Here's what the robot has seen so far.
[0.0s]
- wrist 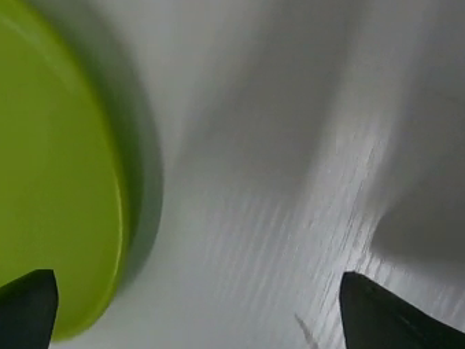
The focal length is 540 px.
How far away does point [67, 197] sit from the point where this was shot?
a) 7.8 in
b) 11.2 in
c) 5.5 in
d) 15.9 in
a) 7.8 in
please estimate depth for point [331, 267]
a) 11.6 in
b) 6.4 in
b) 6.4 in
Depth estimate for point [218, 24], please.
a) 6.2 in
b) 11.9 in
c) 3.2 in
a) 6.2 in
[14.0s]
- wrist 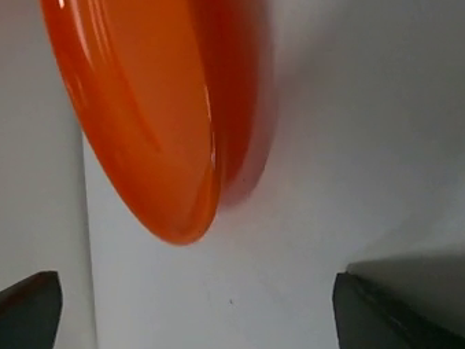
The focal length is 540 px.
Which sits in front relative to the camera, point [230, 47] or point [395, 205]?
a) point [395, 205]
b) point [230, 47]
a) point [395, 205]
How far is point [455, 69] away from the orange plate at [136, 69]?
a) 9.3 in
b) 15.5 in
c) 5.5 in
c) 5.5 in
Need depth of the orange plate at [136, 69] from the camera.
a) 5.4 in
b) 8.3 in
b) 8.3 in
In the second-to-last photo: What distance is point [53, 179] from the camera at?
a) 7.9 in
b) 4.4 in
a) 7.9 in
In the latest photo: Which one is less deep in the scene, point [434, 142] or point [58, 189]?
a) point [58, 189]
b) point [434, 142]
b) point [434, 142]
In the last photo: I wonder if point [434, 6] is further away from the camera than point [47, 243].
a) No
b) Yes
a) No
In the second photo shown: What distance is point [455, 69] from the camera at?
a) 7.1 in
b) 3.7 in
b) 3.7 in
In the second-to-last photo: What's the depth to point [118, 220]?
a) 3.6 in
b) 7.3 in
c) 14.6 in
b) 7.3 in
